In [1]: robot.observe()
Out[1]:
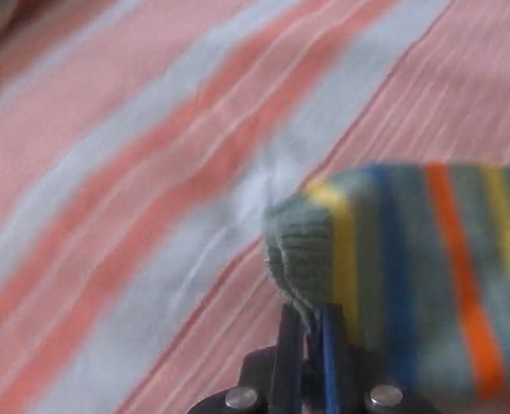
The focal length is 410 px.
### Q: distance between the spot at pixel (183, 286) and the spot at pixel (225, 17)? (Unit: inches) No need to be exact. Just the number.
6

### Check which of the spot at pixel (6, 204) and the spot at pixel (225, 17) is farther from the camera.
spot at pixel (225, 17)

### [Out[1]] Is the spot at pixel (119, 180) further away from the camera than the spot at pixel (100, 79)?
no

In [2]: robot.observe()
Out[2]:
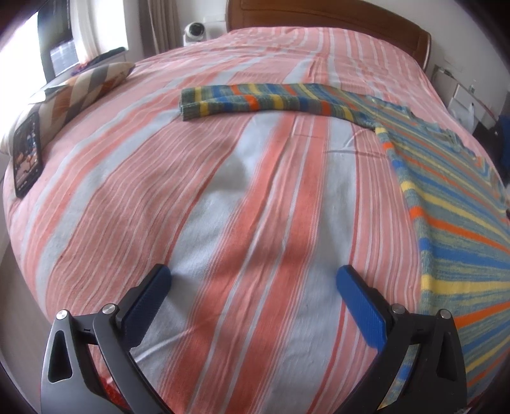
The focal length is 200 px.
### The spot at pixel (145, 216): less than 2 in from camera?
no

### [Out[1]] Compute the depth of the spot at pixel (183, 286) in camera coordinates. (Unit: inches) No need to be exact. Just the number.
5

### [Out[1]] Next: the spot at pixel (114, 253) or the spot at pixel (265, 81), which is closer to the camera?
spot at pixel (114, 253)

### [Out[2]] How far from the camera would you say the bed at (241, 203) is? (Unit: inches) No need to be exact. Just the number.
5

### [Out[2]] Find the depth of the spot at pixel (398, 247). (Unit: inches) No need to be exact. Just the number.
4

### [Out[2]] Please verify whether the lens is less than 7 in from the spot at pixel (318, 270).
yes

